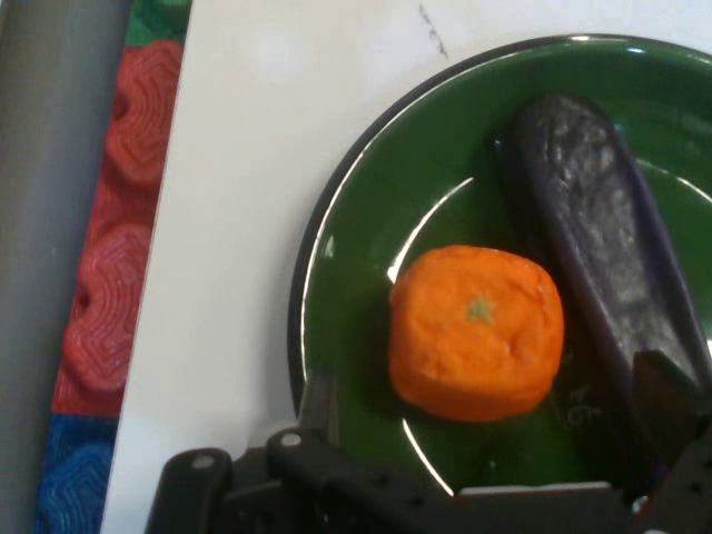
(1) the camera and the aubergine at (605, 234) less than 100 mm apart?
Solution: No
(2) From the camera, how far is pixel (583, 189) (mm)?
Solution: Looking through the camera, pixel (583, 189) is about 237 mm away.
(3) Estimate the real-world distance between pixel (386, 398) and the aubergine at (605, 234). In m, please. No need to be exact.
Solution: Pixel (386, 398) and the aubergine at (605, 234) sit about 0.10 m from each other.
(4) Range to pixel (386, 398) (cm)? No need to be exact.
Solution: Measured from the camera, pixel (386, 398) is 25 cm away.
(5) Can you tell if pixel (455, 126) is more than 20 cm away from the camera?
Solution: Yes
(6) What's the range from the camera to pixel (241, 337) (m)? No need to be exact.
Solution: The camera is separated from pixel (241, 337) by 0.26 m.
